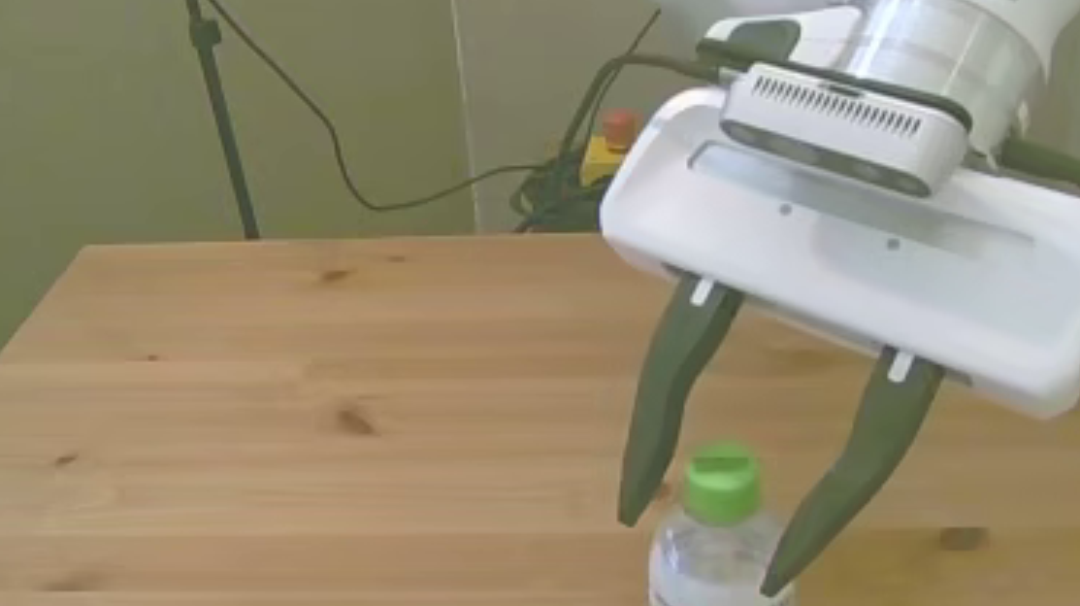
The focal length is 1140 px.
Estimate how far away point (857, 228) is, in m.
0.431
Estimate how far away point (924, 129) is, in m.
0.426
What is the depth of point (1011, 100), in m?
0.429
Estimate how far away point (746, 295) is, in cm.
47.1
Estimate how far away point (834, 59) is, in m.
0.437
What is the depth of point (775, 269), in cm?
43.8
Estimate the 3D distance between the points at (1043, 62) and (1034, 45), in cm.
1.0
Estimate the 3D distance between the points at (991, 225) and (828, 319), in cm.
7.3
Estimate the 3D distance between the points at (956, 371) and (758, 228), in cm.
9.2
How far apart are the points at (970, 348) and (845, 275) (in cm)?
5.3
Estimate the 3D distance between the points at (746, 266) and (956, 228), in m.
0.078
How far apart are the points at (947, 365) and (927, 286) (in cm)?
3.6
